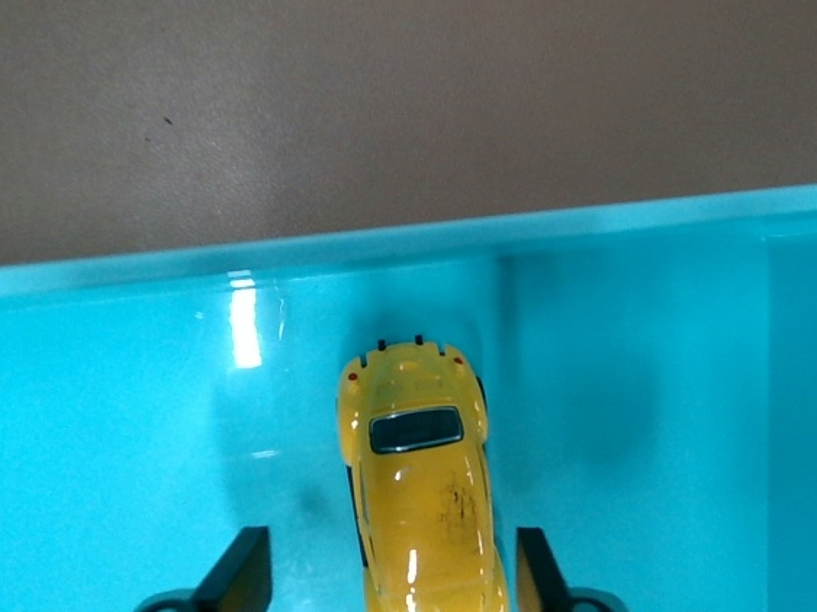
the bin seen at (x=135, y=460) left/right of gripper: Left.
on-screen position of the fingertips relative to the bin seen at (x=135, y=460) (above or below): Below.
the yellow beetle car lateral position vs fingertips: Right by 0.9 centimetres.
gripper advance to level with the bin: 1.4 centimetres.
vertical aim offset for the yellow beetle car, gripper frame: Up by 2.2 centimetres.
